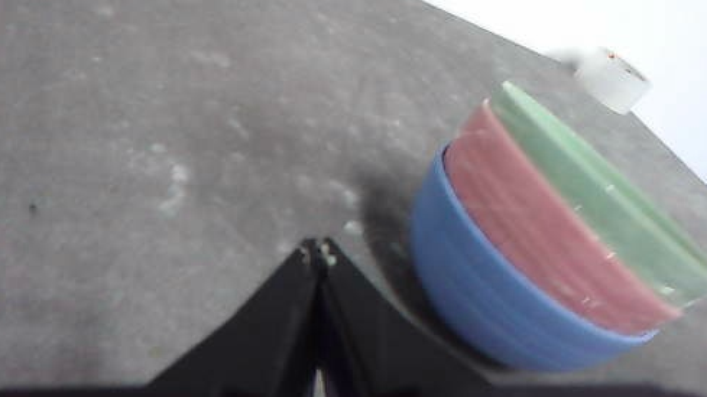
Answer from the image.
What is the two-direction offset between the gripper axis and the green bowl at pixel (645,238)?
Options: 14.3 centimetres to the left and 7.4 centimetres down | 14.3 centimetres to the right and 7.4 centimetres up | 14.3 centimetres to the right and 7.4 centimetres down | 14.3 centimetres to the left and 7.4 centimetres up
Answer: 14.3 centimetres to the right and 7.4 centimetres down
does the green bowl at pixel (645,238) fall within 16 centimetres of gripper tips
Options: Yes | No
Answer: No
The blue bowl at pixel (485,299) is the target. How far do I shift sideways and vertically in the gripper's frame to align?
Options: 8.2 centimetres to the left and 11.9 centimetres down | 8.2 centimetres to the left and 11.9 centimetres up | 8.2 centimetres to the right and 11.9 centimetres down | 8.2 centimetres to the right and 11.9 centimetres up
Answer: 8.2 centimetres to the right and 11.9 centimetres down
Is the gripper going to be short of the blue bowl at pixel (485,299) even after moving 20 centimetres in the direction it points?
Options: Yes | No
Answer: No
